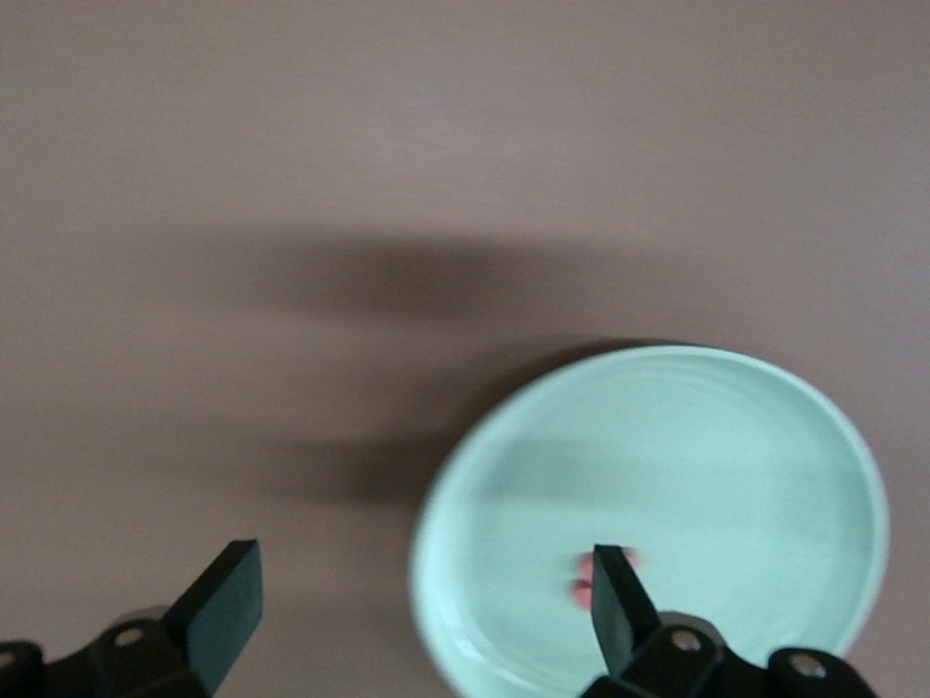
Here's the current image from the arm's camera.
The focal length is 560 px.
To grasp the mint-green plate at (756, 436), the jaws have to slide right.
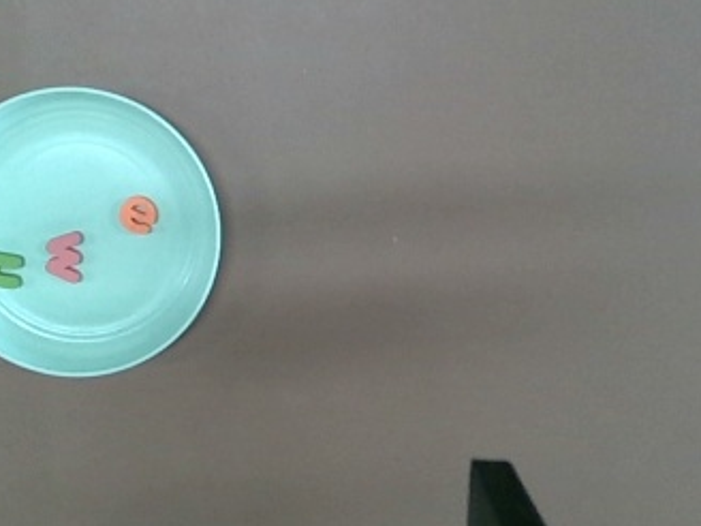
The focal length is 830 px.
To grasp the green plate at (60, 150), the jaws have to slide left.
